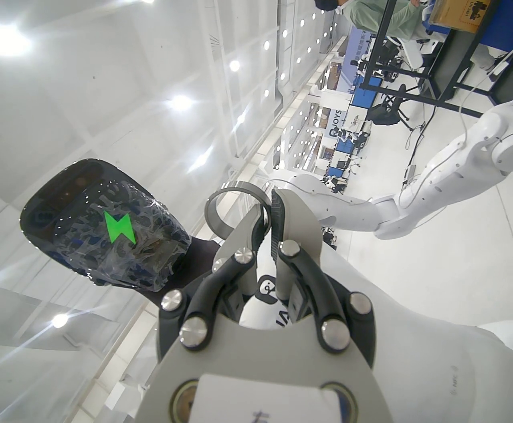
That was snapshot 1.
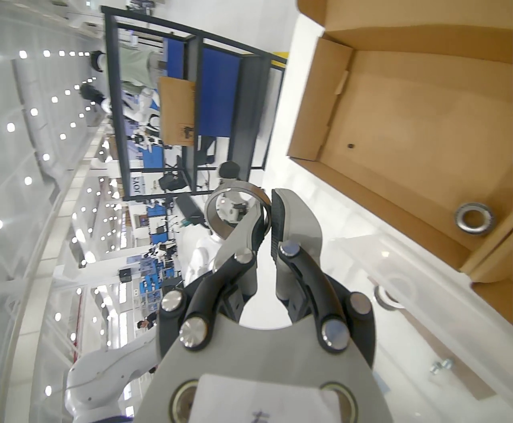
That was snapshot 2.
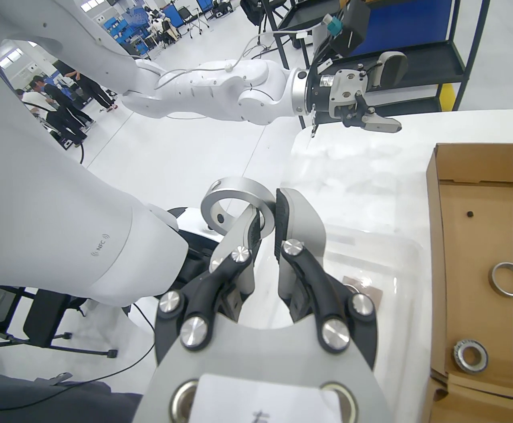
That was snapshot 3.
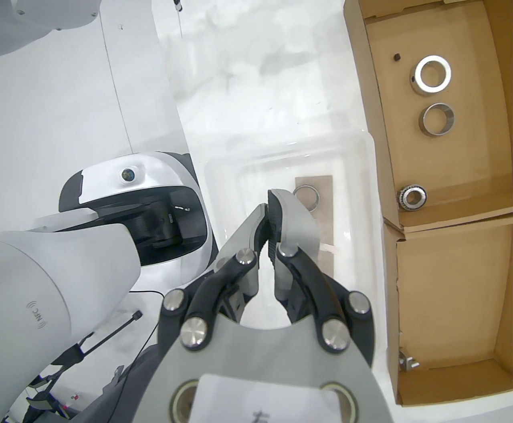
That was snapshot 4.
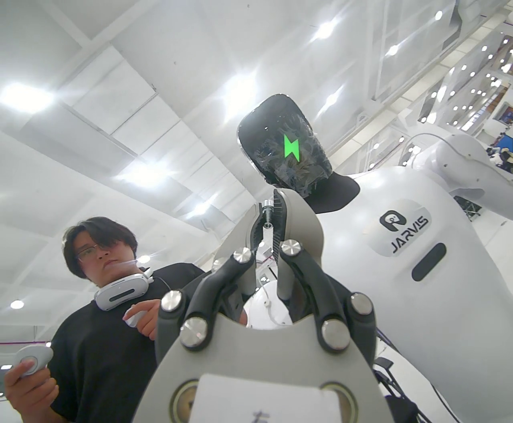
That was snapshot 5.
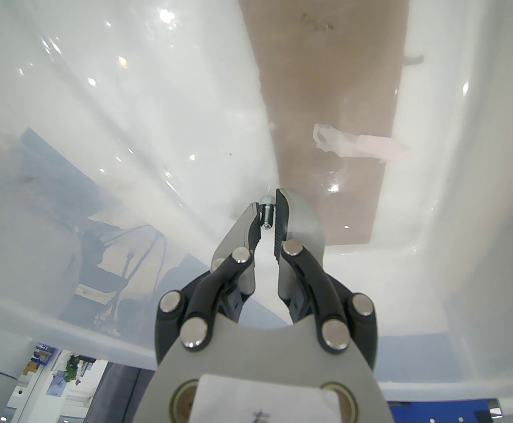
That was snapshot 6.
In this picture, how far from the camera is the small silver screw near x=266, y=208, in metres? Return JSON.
{"estimate_m": 0.12}
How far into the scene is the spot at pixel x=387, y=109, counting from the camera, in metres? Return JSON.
{"estimate_m": 0.09}
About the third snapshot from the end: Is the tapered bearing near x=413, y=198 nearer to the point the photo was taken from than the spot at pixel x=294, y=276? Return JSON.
{"estimate": false}
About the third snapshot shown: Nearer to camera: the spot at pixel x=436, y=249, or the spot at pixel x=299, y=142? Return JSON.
{"estimate": "spot at pixel x=436, y=249"}
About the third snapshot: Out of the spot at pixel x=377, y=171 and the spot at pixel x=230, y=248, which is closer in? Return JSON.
{"estimate": "spot at pixel x=230, y=248"}
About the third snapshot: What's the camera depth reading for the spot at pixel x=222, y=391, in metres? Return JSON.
{"estimate_m": 0.04}
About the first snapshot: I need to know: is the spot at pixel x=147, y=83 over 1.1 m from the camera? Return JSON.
{"estimate": true}
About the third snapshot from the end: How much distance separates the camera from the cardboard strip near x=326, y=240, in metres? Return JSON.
{"estimate_m": 0.32}
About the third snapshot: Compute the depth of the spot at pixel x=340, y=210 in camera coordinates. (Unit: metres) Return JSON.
{"estimate_m": 0.37}
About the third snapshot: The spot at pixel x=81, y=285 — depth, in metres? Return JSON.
{"estimate_m": 0.32}
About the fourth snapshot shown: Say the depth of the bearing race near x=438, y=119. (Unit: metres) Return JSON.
{"estimate_m": 0.26}
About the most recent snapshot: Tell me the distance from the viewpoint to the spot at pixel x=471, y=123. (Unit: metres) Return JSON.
{"estimate_m": 0.09}
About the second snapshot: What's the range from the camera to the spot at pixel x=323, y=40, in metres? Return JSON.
{"estimate_m": 0.29}
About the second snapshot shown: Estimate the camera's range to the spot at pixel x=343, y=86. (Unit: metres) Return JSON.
{"estimate_m": 0.33}
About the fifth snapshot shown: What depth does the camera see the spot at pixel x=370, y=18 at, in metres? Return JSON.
{"estimate_m": 2.88}
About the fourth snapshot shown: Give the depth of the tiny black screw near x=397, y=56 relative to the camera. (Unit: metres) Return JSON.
{"estimate_m": 0.25}
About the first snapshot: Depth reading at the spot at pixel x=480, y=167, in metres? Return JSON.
{"estimate_m": 0.30}
